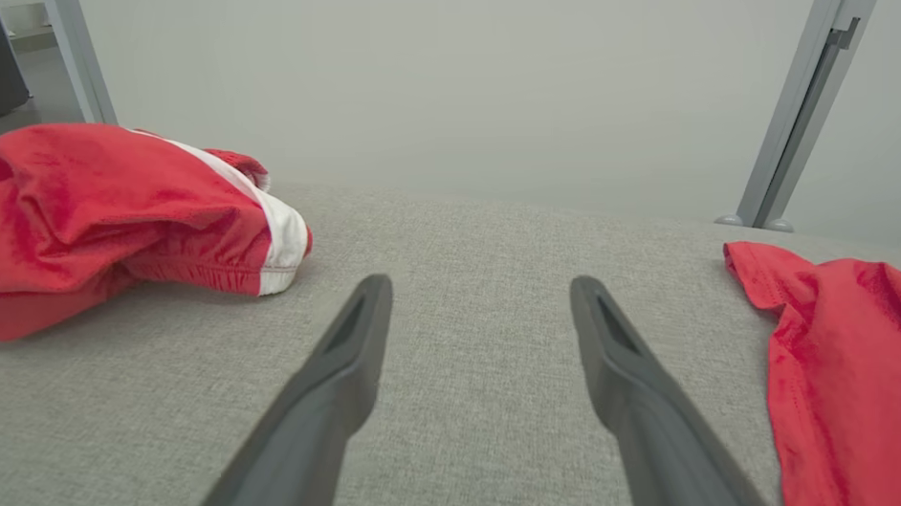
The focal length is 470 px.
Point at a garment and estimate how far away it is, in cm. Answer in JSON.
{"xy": [111, 207], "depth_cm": 20.0}
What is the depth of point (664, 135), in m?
0.604
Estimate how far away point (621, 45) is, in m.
0.556
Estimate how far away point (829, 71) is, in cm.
54.0
